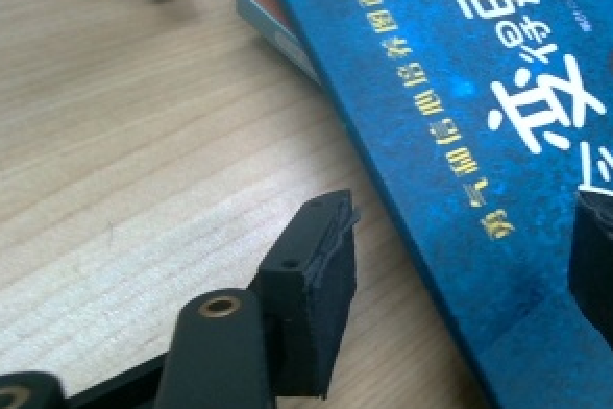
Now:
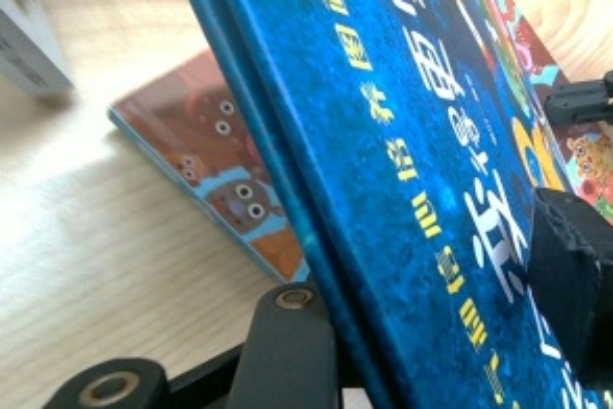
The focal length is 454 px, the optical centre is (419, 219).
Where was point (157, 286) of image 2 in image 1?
hidden
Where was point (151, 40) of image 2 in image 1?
out of view
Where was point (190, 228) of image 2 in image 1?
[349, 159]
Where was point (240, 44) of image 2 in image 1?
moved
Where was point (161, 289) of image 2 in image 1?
hidden
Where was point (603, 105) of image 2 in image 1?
out of view
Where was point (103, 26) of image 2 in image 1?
out of view
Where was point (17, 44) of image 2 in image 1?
out of view
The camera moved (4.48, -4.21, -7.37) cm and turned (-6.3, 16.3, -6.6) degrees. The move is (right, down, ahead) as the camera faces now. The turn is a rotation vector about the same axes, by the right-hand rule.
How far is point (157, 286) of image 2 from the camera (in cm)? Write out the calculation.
Match in image 1: hidden, so can't triangulate
Estimated depth ~ 18.9 cm
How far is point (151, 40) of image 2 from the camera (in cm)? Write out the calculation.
Match in image 1: out of view, so can't triangulate
Estimated depth ~ 20.7 cm
